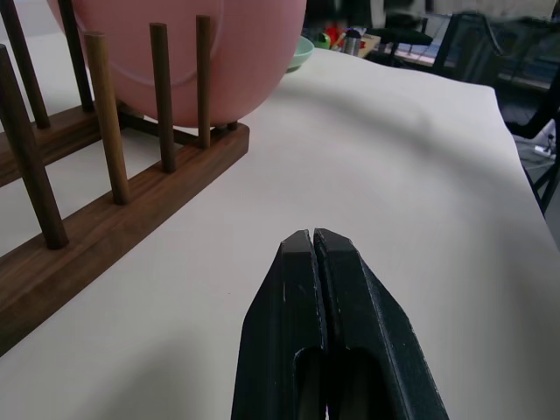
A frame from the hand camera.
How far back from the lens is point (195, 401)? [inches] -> Around 4.6 inches.
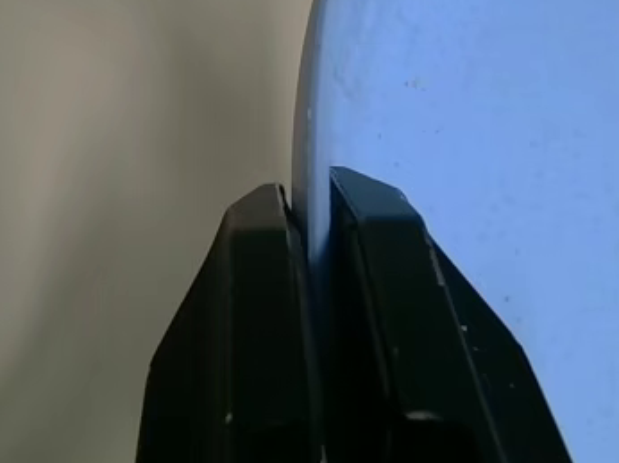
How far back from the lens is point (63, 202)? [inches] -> Around 9.0 inches.
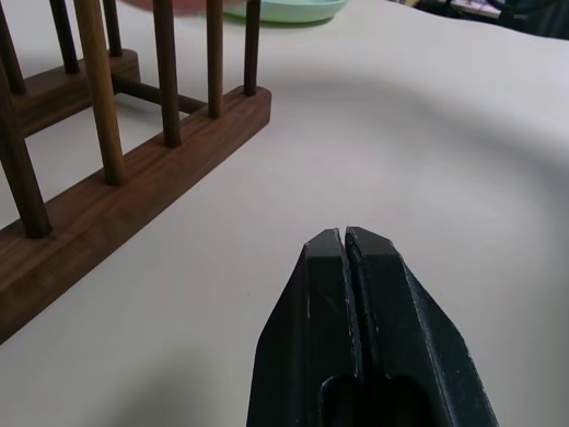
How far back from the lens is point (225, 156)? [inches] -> Around 9.2 inches.
